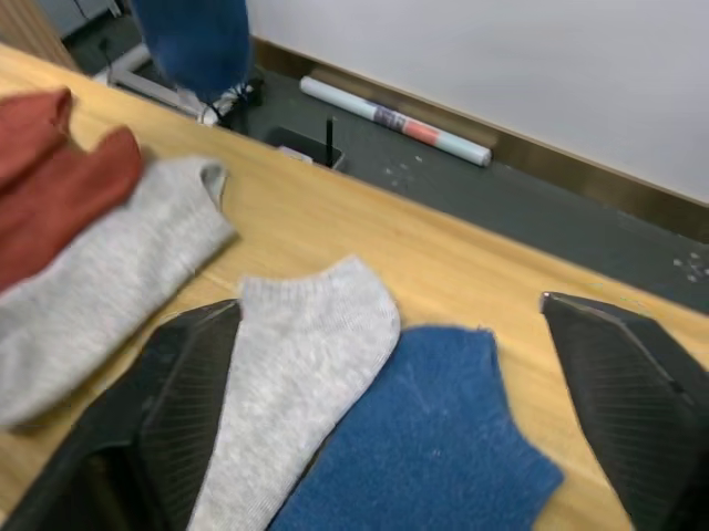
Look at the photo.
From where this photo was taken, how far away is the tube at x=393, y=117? Roughly 118.0 cm.
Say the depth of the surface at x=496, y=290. 22.6 cm from the camera.
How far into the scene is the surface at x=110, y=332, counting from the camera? Looks like 22.6 cm.
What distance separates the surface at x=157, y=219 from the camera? It's roughly 26.2 cm from the lens.
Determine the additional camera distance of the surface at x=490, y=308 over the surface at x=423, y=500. 4.6 cm, approximately.
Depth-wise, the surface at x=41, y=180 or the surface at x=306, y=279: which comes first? It's the surface at x=306, y=279.
